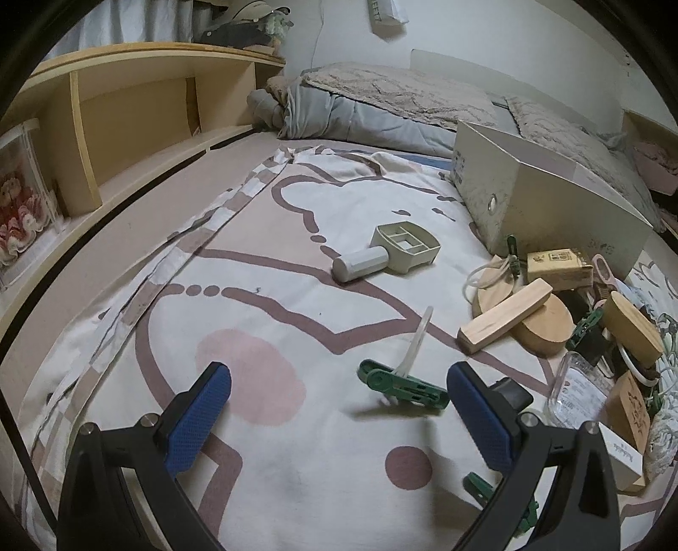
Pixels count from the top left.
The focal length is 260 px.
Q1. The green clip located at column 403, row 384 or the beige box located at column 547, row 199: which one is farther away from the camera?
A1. the beige box

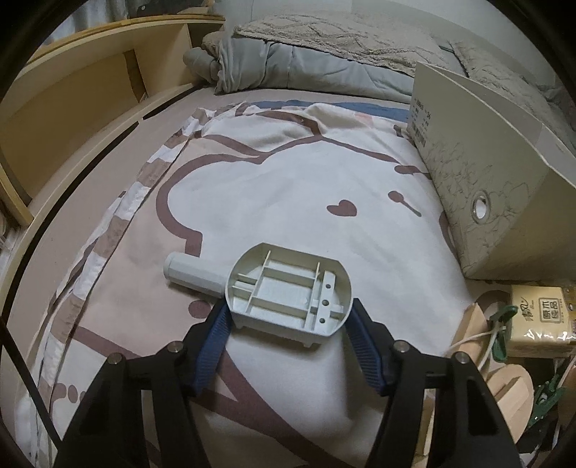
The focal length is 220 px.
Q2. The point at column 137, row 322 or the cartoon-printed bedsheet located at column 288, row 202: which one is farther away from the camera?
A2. the cartoon-printed bedsheet located at column 288, row 202

